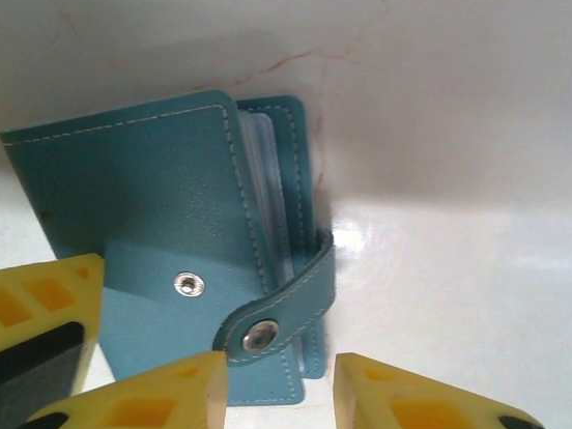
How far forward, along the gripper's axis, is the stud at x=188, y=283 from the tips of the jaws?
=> 1.2 inches
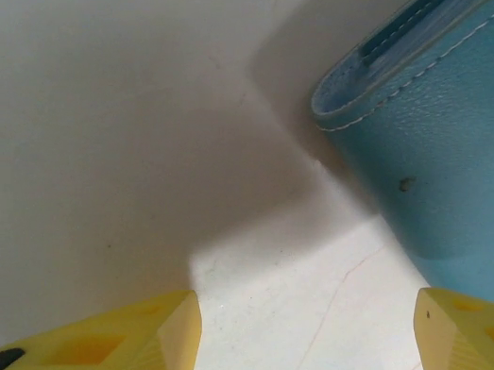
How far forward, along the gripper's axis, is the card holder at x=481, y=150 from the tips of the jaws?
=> 0.5 inches
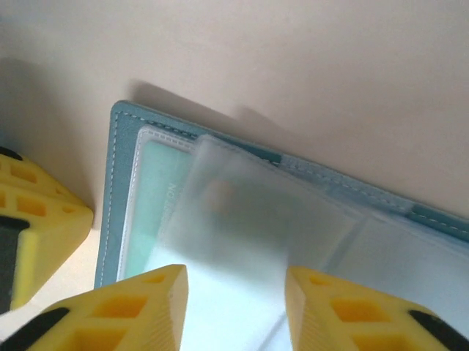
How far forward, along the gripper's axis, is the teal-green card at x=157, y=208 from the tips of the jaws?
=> 0.9 inches
